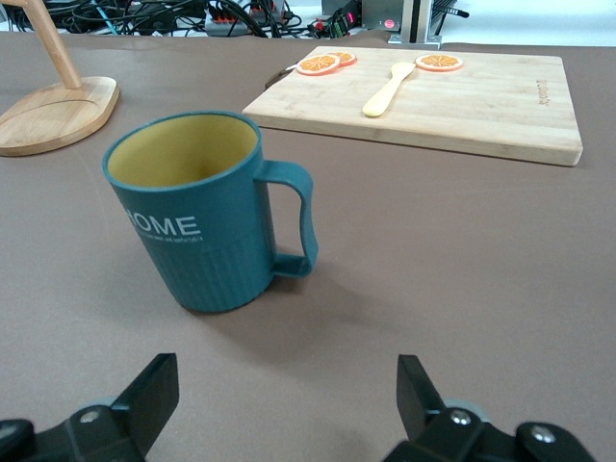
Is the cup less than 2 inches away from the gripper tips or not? nope
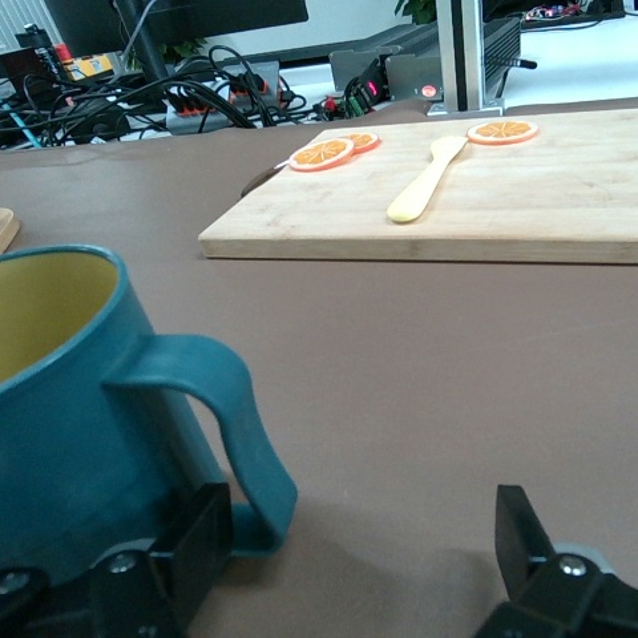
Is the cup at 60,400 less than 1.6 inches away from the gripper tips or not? nope
